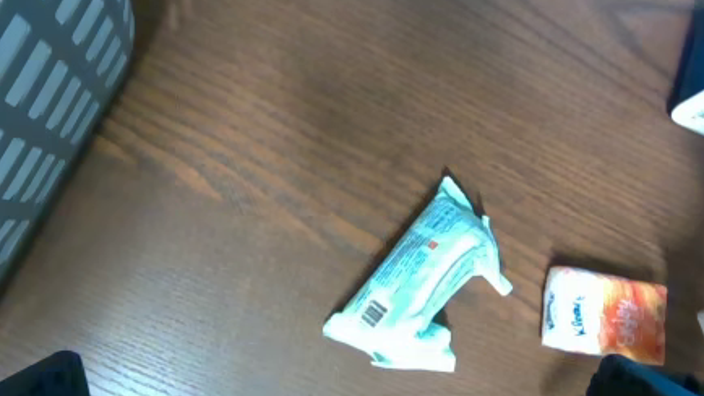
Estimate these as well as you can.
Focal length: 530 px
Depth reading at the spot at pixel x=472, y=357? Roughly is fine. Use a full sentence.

The spot at pixel x=472, y=357 appears at a camera distance of 356 mm.

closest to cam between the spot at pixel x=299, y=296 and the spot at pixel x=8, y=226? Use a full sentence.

Of the spot at pixel x=299, y=296 and the spot at pixel x=8, y=226, nearest the camera position is the spot at pixel x=8, y=226.

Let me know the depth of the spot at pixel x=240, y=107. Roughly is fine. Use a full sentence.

From the lens, the spot at pixel x=240, y=107 is about 346 mm away.

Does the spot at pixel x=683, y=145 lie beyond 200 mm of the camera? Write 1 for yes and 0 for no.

1

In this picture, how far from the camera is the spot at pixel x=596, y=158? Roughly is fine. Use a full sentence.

The z-distance from the camera to the spot at pixel x=596, y=158 is 388 mm.

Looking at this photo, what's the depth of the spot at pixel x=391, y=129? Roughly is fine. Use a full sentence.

The spot at pixel x=391, y=129 sits 363 mm from the camera.

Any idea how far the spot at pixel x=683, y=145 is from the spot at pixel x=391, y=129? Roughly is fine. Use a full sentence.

Measured point to point, the spot at pixel x=683, y=145 and the spot at pixel x=391, y=129 are 227 mm apart.

